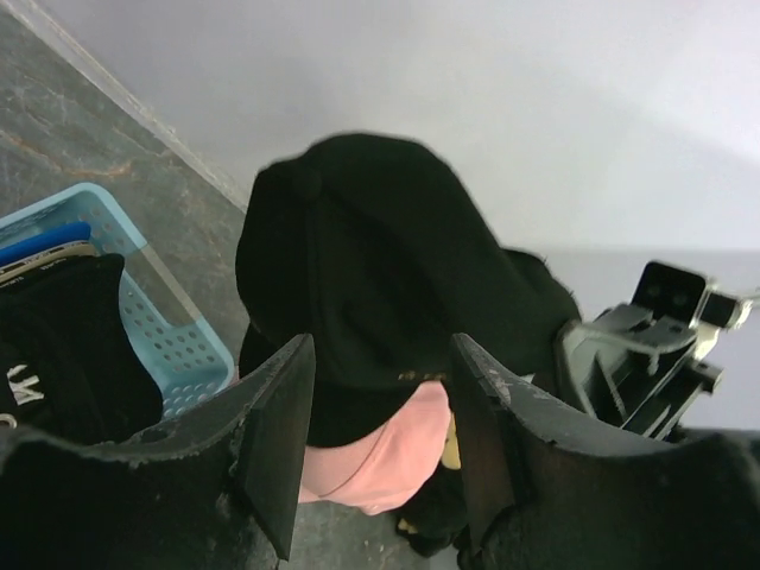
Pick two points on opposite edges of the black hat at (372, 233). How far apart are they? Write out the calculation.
True size ≈ 13.0 cm
Edges: (339, 135), (423, 380)
Apparent size = √((423 − 339)² + (380 − 135)²) = 259 px
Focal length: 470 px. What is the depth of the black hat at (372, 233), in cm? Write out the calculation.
Depth = focal length × true size / apparent size = 470 × 13.0 / 259 = 23.6 cm
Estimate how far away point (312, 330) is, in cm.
22.4
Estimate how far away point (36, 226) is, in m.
0.340
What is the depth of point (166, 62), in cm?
47.5
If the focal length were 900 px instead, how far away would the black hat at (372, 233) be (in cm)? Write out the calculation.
Depth = focal length × true size / apparent size = 900 × 13.0 / 259 = 45.2 cm
